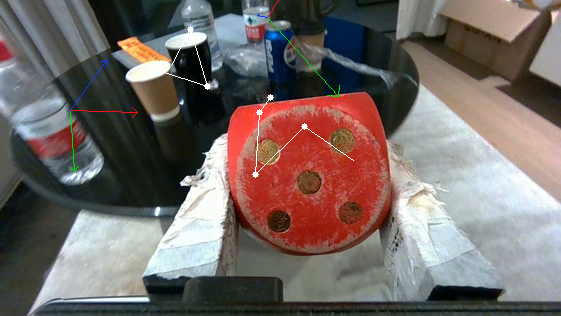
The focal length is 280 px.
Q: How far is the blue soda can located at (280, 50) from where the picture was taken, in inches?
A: 23.2
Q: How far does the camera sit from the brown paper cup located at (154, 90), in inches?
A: 20.4
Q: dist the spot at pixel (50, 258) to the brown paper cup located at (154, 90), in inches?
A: 28.4
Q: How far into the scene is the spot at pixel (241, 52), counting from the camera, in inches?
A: 26.1
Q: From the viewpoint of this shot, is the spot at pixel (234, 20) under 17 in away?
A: no
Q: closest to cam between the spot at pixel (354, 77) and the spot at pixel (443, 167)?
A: spot at pixel (354, 77)
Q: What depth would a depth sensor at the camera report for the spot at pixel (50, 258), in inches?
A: 33.7
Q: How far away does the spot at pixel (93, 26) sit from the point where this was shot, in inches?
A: 57.7
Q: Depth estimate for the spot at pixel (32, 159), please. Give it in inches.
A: 19.9
